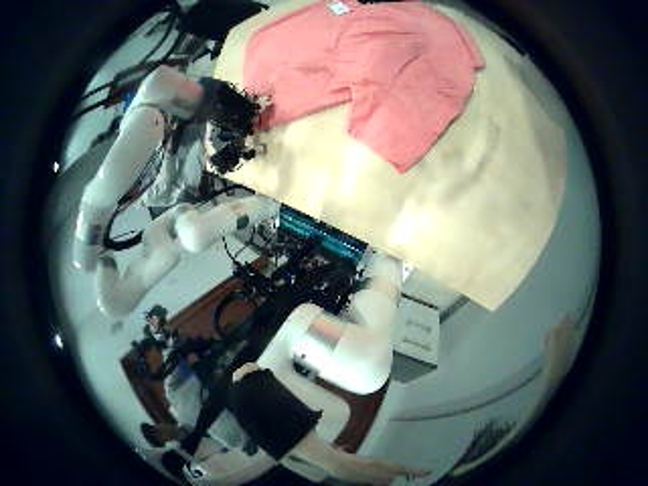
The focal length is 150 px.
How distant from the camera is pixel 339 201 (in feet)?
1.185

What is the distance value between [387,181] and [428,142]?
0.361ft

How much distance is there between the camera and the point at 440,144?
0.664 feet

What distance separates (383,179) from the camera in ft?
0.945

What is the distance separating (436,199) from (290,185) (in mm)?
358

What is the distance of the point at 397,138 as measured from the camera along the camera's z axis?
0.760 feet

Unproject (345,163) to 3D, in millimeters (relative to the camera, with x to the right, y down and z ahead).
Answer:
(56, -167, 313)

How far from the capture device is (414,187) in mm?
263

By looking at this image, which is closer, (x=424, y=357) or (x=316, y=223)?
(x=316, y=223)

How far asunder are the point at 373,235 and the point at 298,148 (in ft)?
0.940

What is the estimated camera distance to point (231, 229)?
1.347 feet

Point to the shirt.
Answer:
(375, 71)

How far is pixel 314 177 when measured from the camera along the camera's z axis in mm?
366

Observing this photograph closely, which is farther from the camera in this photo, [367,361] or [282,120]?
[282,120]

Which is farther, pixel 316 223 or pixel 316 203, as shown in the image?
pixel 316 223

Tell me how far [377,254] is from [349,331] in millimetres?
239

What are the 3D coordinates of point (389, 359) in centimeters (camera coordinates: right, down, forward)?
(9.7, 16.8, 16.5)

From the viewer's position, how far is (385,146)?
25.1 centimetres
